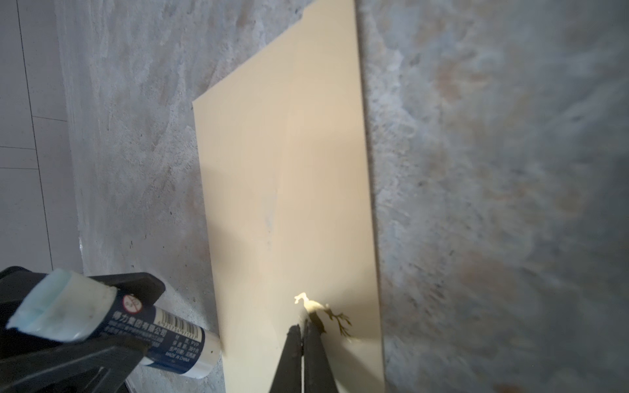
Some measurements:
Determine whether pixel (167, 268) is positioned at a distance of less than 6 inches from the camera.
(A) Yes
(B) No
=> (B)
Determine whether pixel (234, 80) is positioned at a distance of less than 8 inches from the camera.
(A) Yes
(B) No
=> (A)
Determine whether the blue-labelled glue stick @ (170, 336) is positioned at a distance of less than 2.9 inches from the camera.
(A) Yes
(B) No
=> (B)
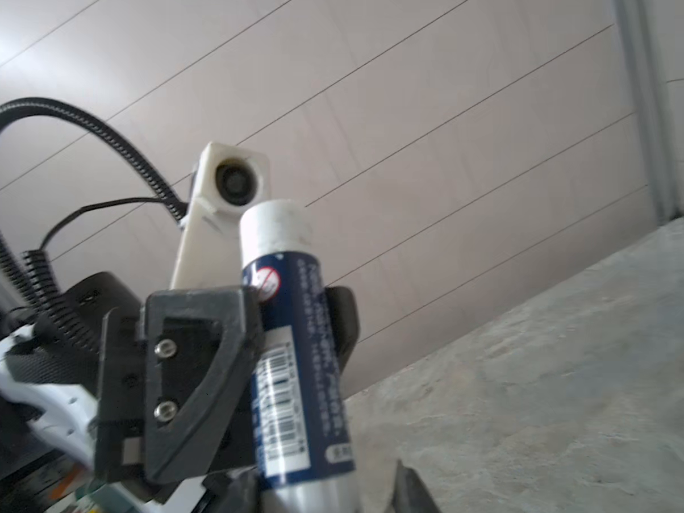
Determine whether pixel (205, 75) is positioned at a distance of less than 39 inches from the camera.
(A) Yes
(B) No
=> (A)
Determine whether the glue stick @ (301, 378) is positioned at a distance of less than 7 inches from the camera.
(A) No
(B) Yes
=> (B)
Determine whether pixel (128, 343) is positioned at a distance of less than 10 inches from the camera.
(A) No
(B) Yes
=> (B)
